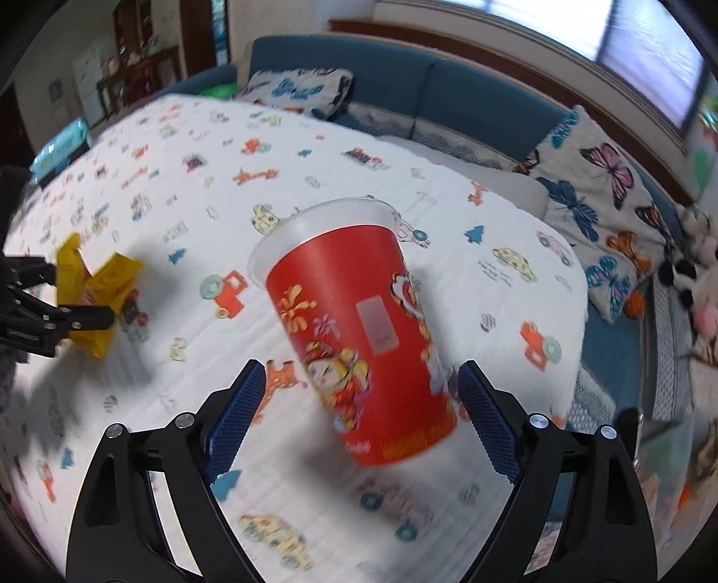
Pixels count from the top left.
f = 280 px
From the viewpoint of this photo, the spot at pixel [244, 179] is 0.260 metres away.
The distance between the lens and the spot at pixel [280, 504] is 0.118 metres.
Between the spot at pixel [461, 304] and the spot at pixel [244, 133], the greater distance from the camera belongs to the spot at pixel [244, 133].
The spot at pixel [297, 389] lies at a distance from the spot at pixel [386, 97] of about 1.115 metres.
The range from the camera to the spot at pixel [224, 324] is 0.175 metres.
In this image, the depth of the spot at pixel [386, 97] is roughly 0.902 metres.
